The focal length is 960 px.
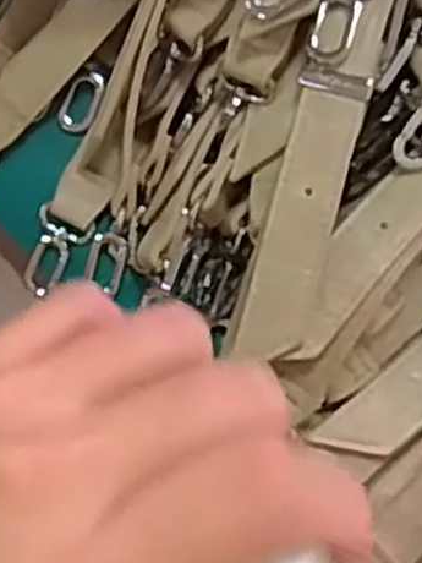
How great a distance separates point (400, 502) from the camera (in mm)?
397

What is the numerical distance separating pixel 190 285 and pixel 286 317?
5.1cm

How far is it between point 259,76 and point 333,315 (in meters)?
0.10

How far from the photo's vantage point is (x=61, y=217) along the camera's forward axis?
417 mm

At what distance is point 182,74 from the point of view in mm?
400

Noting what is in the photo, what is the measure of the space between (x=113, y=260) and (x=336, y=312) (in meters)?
0.11

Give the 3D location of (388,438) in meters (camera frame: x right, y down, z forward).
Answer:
(0.067, 0.059, 0.392)

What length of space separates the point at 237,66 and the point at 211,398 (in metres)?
0.22

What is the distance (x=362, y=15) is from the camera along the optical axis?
0.36 m

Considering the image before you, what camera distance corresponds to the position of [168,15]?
385 millimetres

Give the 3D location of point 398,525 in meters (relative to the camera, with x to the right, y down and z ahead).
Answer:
(0.071, 0.092, 0.397)

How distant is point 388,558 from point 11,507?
26.3cm

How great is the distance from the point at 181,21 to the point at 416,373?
0.556ft

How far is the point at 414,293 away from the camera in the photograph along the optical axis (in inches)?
15.76

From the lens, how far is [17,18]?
1.378 feet

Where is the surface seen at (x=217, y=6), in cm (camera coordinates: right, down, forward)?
(0.3, -11.1, 37.9)

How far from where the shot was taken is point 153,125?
40.7cm

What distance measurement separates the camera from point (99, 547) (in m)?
0.16
